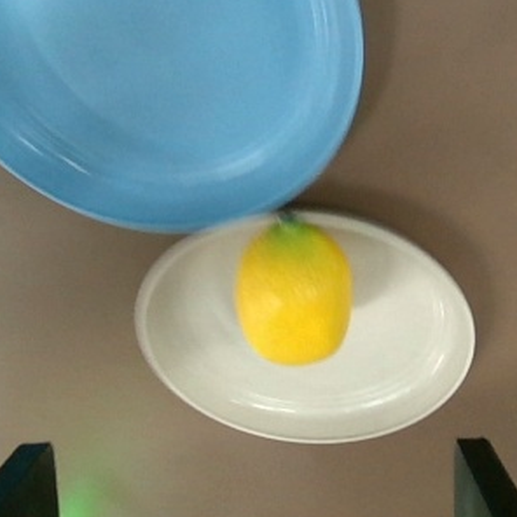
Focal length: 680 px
farther object (the lemon | the beige-pink plate at <413, 351>): The beige-pink plate
the blue plate at <133, 11> camera range: 0.296 m
width of the lemon in scene: 0.057 m
